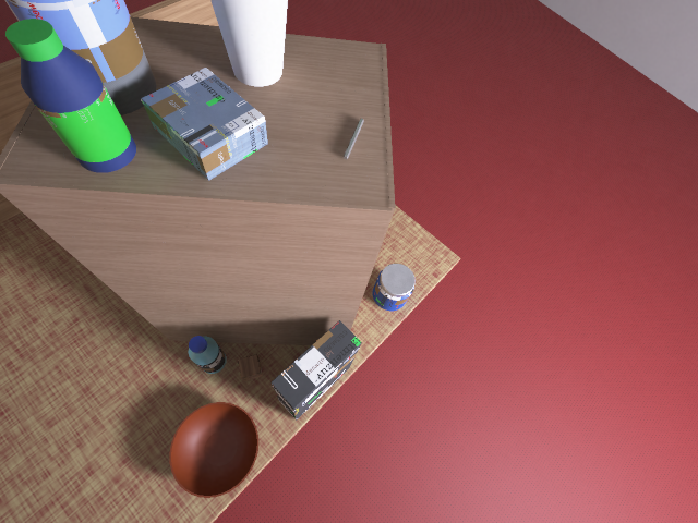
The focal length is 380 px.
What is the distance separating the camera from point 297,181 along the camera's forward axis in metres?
0.386

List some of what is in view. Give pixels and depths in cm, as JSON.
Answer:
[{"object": "bowl", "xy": [214, 449], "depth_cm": 73.3}, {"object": "box", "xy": [316, 369], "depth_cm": 61.7}, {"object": "bottle", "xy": [71, 97], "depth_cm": 29.6}]

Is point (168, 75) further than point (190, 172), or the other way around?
point (168, 75)

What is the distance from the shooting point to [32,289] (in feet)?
2.759

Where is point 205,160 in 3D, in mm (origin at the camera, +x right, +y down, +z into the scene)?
(-133, -94, 353)

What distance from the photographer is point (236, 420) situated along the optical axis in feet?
2.459

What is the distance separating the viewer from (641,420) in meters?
1.564

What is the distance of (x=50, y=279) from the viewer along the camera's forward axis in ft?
2.806

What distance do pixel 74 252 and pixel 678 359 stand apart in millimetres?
2249

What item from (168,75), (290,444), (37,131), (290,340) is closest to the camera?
(37,131)

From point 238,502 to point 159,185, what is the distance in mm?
1302

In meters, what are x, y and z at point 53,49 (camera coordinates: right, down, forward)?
(-0.216, -0.155, 0.277)

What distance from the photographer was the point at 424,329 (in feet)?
5.398

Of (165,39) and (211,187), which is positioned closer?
(211,187)

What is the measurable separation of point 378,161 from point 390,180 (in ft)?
0.090

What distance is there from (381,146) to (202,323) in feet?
1.608

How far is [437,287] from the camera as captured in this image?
1746 mm

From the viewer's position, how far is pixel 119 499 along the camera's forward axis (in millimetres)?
685
